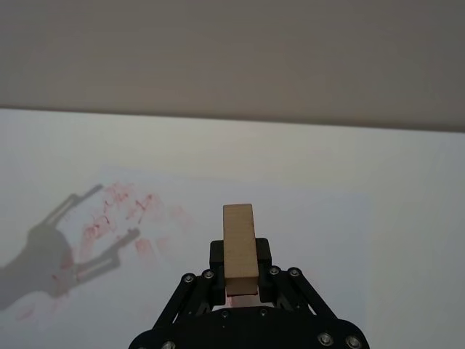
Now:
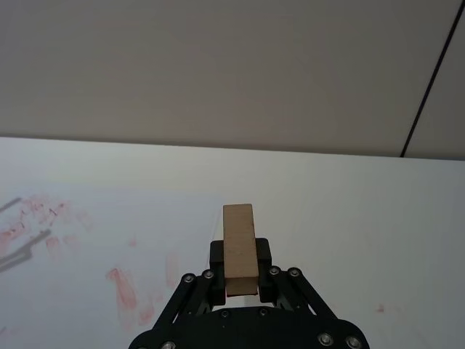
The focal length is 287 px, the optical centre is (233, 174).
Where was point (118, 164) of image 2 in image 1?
[212, 145]
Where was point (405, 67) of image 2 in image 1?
out of view
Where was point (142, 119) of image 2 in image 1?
[240, 87]
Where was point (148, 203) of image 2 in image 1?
[258, 199]
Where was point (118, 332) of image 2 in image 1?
out of view
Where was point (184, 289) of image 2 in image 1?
on the gripper
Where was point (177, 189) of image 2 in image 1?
[295, 181]
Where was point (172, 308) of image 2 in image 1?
on the gripper
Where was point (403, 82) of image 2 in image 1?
out of view
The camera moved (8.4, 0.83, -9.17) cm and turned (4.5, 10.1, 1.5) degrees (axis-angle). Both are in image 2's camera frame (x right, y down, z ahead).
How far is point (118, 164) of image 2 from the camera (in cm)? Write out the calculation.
Match in image 1: (212, 145)
Lens distortion: small
With the camera's turn undone = (212, 145) rotated by (-4.5, -10.1, -1.5) degrees = (160, 168)
Parallax in x = 160 - 118 = 42 px
Pixels from centre = 160 - 233 = -73 px
Depth = (focal length · move right - pixels from centre · move ahead) / parallax = (287 · 8.4 - (-73) · (-9.17)) / 42 = (2410.8 - 669.41) / 42 = 1741.39 / 42 = 41.5 cm
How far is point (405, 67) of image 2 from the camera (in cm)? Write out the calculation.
Match in image 1: out of view, so can't triangulate
Estimated depth ≈ 34.7 cm
